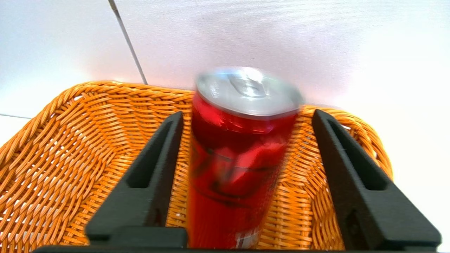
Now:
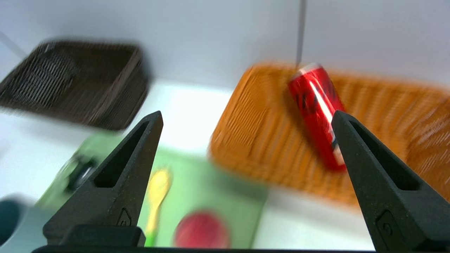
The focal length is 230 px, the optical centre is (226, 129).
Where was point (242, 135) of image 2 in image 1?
[46, 208]
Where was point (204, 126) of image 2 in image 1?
hidden
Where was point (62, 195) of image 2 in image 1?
out of view
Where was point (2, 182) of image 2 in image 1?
out of view
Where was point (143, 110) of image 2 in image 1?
out of view
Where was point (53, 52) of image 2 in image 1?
out of view
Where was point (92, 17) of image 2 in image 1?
out of view
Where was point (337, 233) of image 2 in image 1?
out of view
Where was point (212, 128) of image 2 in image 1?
hidden
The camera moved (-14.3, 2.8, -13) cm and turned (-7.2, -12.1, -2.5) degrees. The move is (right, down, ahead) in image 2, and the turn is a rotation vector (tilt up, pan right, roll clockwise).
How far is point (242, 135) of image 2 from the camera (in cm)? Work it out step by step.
Match in image 1: (46, 208)
Lens distortion: small
With the camera's turn undone = (46, 208) rotated by (7.2, 12.1, 2.5) degrees = (116, 164)
Disparity in x = 116 − 242 = -126 px
Pixels from centre = 116 − 226 = -110 px
Depth = (focal length × move right − pixels from centre × move ahead) ÷ disparity = (230 × (-14.3) − (-110) × (-13)) ÷ (-126) = (-3289 − 1430) ÷ (-126) = -4719 ÷ (-126) = 37.5 cm
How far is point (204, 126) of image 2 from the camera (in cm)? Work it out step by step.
Match in image 1: hidden, so can't triangulate
Estimated depth ≈ 45.3 cm
